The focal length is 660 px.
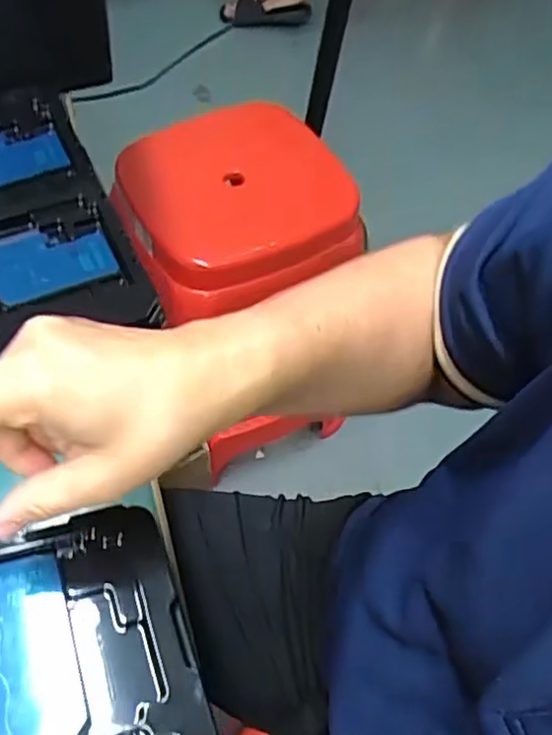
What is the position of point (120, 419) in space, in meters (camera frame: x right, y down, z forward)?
(-0.062, 0.021, 0.254)

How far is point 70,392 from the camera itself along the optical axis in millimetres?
247

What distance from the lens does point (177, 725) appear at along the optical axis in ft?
0.852

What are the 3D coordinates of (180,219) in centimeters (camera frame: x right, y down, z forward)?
(-15.3, -20.6, 104.3)

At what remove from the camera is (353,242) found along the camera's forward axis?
0.990 metres

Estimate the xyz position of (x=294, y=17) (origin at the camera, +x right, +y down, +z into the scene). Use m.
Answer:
(0.011, -0.898, 2.079)

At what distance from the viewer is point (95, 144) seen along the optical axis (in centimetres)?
117.9

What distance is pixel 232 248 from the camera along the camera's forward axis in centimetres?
107.2

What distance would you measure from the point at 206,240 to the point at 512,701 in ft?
2.912

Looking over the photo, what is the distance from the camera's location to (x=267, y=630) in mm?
539

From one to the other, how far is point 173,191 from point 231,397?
80.3 centimetres

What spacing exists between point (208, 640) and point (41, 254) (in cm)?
33.6

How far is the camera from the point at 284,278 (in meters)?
0.964

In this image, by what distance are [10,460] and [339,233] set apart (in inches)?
29.54

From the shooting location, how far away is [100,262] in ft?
1.646

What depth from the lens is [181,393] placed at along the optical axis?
0.874 feet
